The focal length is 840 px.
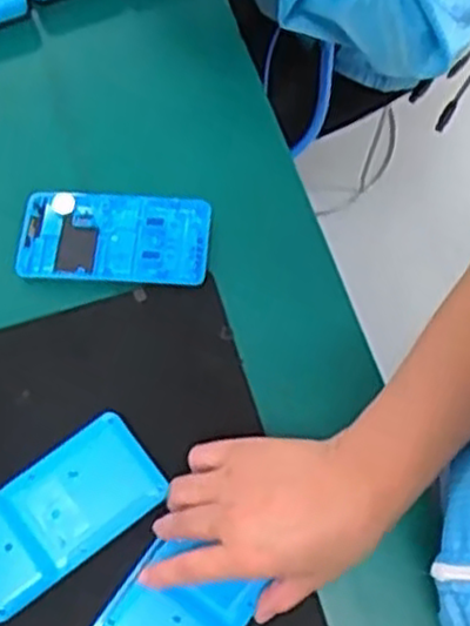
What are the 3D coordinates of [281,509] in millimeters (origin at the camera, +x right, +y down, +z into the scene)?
(25, 106, 450)

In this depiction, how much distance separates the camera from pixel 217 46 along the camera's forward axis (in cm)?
69.0

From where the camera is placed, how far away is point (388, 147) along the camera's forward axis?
1.433m

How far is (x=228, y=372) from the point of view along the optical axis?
0.593 meters

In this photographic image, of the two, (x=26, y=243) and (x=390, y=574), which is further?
(x=26, y=243)

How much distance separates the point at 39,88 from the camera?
67.0 centimetres

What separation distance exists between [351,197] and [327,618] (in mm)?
1020

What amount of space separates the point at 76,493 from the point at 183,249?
7.43 inches

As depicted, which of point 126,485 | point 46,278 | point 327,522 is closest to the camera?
point 327,522

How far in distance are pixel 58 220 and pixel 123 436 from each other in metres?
0.173

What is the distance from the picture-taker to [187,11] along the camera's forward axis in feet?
2.271

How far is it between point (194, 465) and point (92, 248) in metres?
0.195

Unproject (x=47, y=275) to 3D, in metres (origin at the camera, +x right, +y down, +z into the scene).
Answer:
(-0.135, -0.027, 0.602)

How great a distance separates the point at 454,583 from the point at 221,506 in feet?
0.434

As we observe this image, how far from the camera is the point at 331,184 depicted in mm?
1447

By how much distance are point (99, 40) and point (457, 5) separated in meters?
0.280

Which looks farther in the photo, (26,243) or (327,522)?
(26,243)

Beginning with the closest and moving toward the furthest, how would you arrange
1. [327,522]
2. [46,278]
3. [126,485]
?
[327,522]
[126,485]
[46,278]

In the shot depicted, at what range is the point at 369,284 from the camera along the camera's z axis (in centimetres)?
152.2

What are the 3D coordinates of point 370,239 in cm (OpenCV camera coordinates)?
(24.3, -13.3, 150.7)

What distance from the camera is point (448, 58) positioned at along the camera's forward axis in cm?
63.7

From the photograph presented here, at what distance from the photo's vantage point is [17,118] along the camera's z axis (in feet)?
2.173
